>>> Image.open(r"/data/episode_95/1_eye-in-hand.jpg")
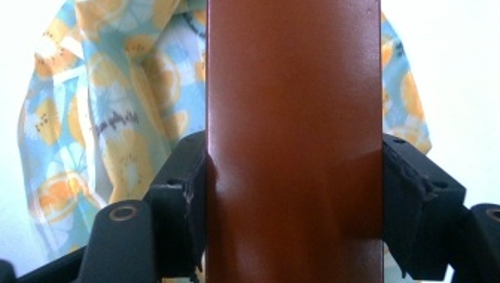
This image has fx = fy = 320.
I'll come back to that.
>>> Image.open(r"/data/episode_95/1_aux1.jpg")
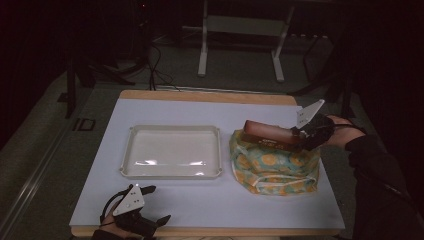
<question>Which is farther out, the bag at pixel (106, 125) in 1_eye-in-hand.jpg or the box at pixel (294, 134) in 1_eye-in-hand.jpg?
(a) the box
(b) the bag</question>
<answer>(b)</answer>
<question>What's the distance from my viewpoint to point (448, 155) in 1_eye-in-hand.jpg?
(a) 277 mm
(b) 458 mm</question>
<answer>(a)</answer>
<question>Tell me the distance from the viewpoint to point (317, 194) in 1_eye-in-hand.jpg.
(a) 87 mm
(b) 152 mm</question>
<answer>(a)</answer>
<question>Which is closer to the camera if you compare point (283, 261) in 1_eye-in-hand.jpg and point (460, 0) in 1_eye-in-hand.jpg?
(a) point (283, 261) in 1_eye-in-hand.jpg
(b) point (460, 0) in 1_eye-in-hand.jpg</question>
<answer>(a)</answer>
